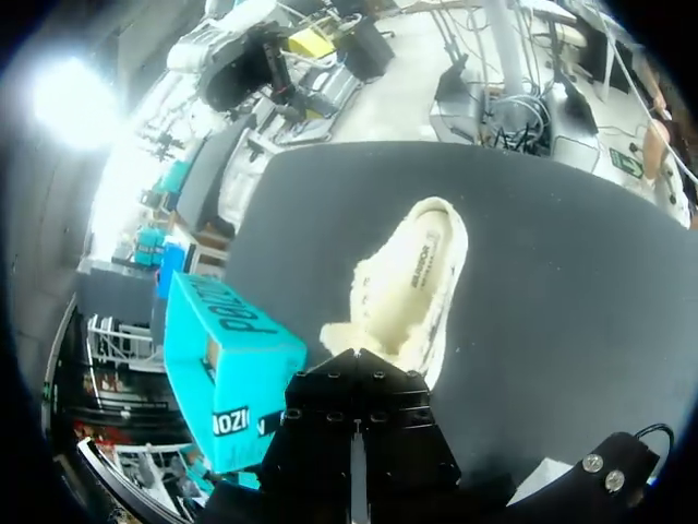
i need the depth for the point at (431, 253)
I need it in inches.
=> approx. 10.0 inches
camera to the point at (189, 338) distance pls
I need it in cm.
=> approx. 51.6 centimetres
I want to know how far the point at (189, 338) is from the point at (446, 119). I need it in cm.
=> approx. 125.8 centimetres
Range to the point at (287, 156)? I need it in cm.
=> approx. 53.6 centimetres
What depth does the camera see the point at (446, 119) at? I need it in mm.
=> approx. 799 millimetres
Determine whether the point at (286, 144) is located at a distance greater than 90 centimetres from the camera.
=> yep
